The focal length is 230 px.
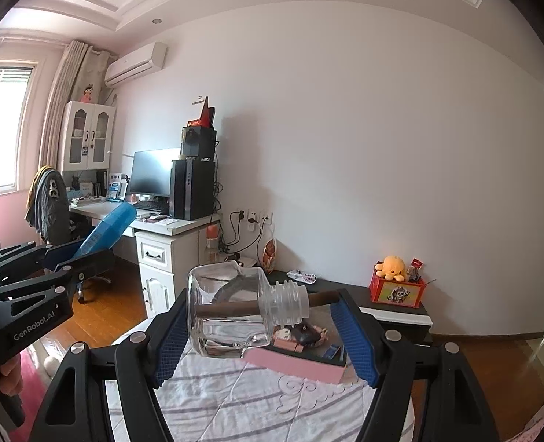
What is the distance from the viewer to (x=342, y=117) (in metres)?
1.284

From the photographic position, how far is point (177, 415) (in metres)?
0.208

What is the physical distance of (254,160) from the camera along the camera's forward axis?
58.21 inches

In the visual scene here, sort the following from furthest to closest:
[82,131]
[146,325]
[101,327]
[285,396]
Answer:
[82,131]
[101,327]
[146,325]
[285,396]

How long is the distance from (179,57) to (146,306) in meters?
2.086

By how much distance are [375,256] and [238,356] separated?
1434 millimetres

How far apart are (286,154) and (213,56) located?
1.076 metres

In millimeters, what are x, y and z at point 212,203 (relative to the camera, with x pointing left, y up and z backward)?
(404, 125, -1513)

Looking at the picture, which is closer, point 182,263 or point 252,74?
point 182,263

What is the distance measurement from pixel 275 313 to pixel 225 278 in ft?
0.117

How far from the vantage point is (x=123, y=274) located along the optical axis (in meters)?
1.860

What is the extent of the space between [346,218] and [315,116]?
68.1 centimetres

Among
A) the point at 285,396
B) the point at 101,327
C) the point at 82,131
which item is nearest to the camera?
the point at 285,396

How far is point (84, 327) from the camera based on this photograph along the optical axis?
103.0cm

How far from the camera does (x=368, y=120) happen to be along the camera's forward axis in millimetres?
1239

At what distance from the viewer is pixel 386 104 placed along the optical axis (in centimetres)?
118.6

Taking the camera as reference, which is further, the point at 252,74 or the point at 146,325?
the point at 252,74

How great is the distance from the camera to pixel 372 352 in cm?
6.1

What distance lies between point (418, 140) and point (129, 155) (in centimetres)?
240.2

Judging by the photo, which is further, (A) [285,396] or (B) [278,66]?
(B) [278,66]

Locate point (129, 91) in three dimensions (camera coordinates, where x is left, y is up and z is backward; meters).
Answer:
(1.474, 1.397, -1.740)

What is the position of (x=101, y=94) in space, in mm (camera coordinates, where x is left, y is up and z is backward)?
(1968, 1545, -1775)

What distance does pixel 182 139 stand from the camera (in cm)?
126.0
